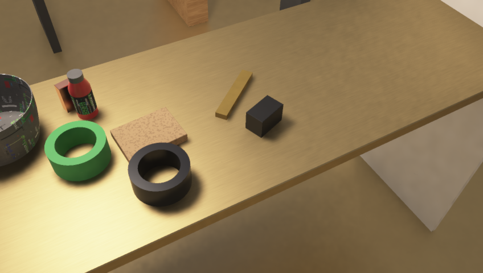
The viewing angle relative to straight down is 42 degrees.
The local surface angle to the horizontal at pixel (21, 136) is 82 degrees.
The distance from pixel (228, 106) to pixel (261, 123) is 10.7 centimeters.
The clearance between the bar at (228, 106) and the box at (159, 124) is 8.2 centimeters.
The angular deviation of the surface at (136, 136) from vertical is 90 degrees.
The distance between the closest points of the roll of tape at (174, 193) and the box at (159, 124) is 0.8 centimeters.
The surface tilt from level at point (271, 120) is 90 degrees.
